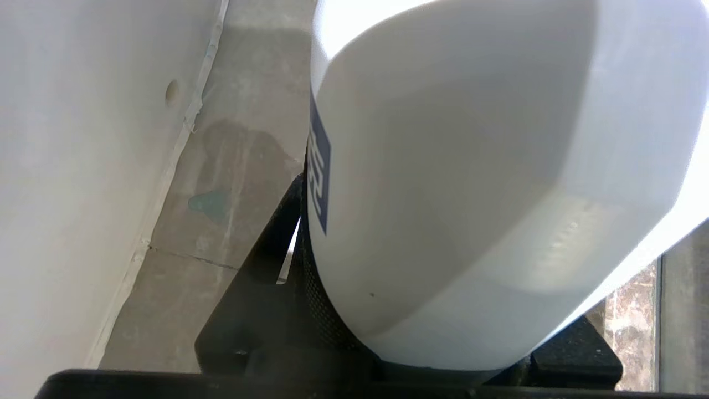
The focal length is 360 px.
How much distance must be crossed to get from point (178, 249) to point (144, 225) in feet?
0.081

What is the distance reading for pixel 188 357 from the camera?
0.706ft

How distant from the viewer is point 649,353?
0.228 meters

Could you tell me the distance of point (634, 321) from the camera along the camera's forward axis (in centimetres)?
23.5

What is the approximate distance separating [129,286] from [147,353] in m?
0.041

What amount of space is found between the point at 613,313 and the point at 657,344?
0.097 feet

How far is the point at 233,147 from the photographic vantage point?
248 millimetres

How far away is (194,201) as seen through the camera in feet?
0.770

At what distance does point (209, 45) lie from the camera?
0.833ft

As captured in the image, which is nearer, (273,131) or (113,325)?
(113,325)

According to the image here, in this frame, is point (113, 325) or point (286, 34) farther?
point (286, 34)

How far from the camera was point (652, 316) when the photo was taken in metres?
0.236

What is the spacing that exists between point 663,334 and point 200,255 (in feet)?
1.004

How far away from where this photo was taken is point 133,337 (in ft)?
0.691

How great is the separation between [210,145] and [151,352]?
0.441ft

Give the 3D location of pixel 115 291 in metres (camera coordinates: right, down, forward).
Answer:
(-0.141, 0.054, 0.208)

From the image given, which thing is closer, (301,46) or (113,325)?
(113,325)

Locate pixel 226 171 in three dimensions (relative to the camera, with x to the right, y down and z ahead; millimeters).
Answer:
(-89, -19, 243)

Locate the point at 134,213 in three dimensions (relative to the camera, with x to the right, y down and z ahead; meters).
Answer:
(-0.132, 0.008, 0.212)

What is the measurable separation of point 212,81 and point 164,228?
0.108m

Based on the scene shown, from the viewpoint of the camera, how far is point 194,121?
24.6cm
